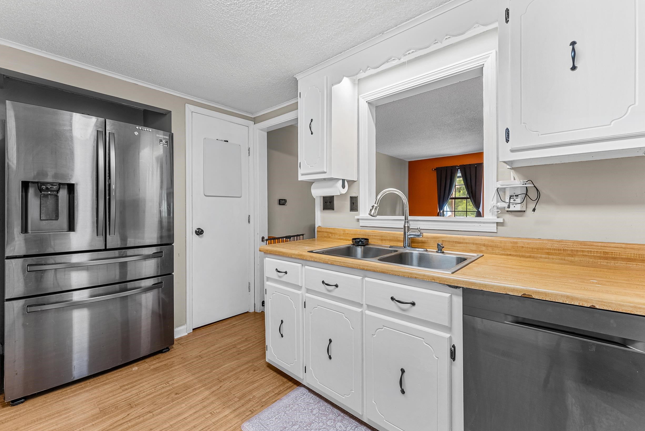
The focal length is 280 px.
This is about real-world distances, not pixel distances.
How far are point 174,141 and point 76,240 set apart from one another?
3.91 feet

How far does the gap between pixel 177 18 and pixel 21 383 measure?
7.85 feet

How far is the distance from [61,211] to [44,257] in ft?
1.00

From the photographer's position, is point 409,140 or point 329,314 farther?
point 409,140

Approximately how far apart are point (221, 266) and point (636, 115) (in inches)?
122

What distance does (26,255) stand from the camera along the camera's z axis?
170 centimetres

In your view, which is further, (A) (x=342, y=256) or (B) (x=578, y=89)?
(A) (x=342, y=256)

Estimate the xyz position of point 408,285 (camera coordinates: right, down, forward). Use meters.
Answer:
(0.38, 0.31, 1.25)

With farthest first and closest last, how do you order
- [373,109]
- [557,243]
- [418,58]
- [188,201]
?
[188,201]
[373,109]
[418,58]
[557,243]

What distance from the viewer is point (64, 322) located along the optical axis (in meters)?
1.82

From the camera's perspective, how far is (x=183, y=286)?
2.68 meters

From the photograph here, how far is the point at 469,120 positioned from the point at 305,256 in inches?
50.4

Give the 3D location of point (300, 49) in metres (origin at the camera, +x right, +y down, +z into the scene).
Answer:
(-0.16, -1.18, 1.99)

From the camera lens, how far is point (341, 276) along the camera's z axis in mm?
1503

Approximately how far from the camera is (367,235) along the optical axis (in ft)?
6.87

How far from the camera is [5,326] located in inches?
64.4

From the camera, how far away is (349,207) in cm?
227

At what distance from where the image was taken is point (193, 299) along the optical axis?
2743mm

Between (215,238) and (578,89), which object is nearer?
(578,89)

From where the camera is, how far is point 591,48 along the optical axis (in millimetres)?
1090

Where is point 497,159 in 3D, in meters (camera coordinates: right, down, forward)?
(0.97, -0.31, 1.56)

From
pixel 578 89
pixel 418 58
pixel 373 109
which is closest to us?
pixel 578 89

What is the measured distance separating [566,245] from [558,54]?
0.85 metres
